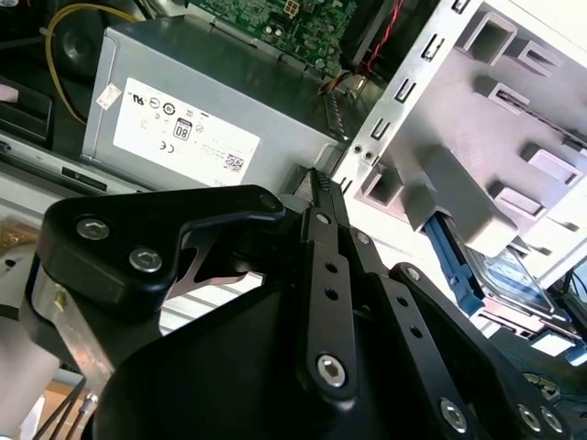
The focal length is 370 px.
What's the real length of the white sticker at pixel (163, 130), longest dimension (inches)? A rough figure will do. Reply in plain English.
The object referred to as the white sticker at pixel (163, 130) is roughly 3 inches long.

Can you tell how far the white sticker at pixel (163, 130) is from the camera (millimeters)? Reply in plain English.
In camera coordinates, the white sticker at pixel (163, 130) has a depth of 207 millimeters.

